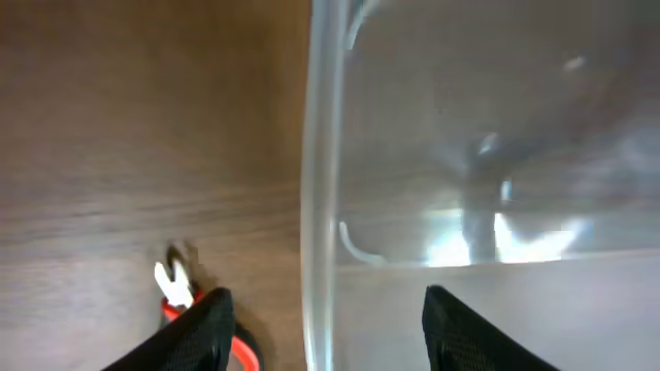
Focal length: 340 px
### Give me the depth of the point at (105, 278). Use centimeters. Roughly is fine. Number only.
19

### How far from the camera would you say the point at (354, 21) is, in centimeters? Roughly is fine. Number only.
15

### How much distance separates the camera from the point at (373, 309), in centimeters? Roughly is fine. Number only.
22

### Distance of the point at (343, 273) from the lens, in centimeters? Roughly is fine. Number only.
21

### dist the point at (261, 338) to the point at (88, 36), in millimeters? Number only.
191

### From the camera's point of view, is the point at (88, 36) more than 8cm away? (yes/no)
Yes

